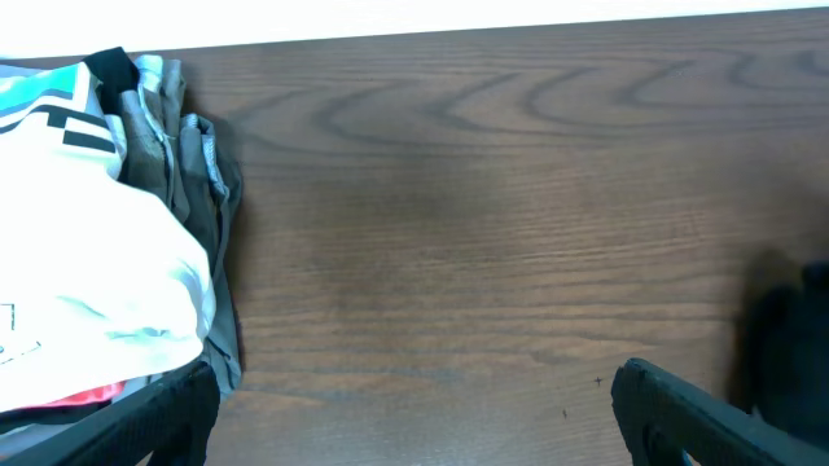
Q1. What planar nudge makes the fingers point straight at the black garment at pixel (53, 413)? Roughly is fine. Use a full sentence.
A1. To point right at the black garment at pixel (53, 413), I need to shift 8 inches left and 5 inches down.

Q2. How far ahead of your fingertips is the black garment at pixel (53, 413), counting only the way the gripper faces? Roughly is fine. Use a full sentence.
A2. In the pointing direction, the distance still to close between the jaws and the black garment at pixel (53, 413) is 4 inches.

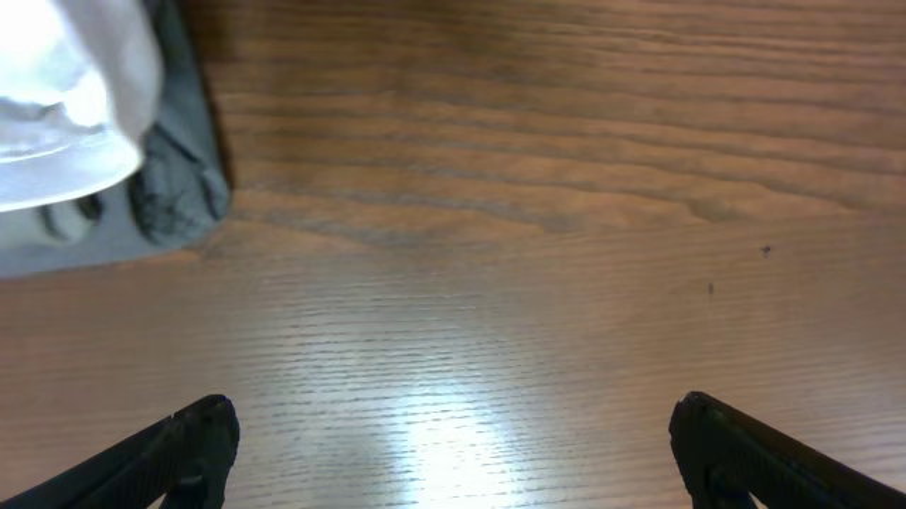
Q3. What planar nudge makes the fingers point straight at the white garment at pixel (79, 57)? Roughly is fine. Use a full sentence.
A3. To point right at the white garment, I need to shift 4 inches left and 3 inches up.

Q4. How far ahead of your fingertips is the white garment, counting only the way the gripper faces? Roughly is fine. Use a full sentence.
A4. In the pointing direction, the distance still to close between the jaws and the white garment is 2 inches.

